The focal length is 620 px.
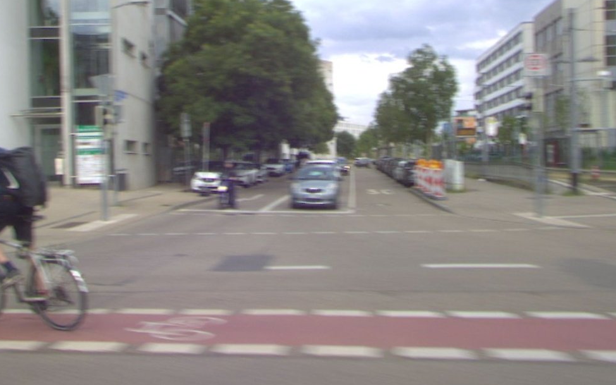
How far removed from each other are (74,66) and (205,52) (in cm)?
636

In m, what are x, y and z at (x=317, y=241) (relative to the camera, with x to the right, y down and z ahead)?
(0.15, 0.92, 12.50)

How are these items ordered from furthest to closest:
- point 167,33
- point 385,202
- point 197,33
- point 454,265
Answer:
point 167,33 → point 197,33 → point 385,202 → point 454,265

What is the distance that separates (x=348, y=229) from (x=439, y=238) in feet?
8.84

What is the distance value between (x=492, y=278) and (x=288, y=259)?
10.9ft

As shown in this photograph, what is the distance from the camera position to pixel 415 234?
43.7 ft

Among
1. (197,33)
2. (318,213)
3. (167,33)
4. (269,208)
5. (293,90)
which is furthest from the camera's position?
(167,33)

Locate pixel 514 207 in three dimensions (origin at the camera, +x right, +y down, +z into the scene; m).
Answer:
(6.21, 0.41, 19.47)

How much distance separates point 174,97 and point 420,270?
23595 mm

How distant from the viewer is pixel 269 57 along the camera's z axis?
2935cm

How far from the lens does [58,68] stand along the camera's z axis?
30.9 meters

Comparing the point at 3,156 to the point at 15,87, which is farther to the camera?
the point at 15,87

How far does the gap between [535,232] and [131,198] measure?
1492 centimetres

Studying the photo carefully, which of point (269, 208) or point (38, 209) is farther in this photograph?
point (269, 208)

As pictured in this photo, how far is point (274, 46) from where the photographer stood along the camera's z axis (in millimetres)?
29342

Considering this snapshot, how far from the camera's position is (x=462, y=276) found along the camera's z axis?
8.32 meters

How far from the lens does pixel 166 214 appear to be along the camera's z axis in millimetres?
18998

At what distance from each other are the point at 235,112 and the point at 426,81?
10.1 metres

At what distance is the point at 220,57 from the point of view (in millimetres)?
29612

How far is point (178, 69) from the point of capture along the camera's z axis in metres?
30.5

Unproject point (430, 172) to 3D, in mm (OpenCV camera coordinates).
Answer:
(5130, -823, 26867)

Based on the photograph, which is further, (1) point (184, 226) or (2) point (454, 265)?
(1) point (184, 226)

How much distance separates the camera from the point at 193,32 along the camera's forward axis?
31918 millimetres
